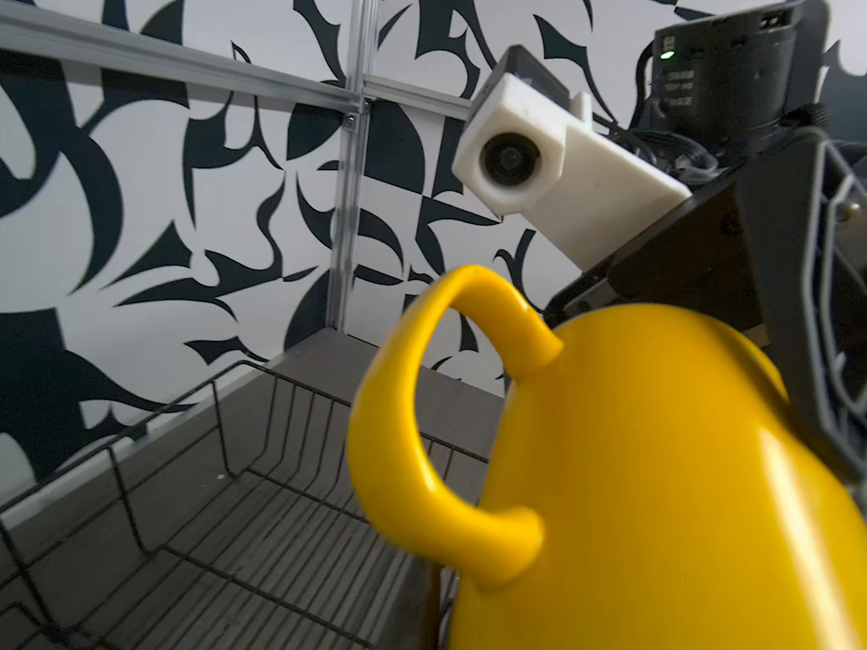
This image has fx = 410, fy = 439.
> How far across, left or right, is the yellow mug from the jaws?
2.9 cm right.
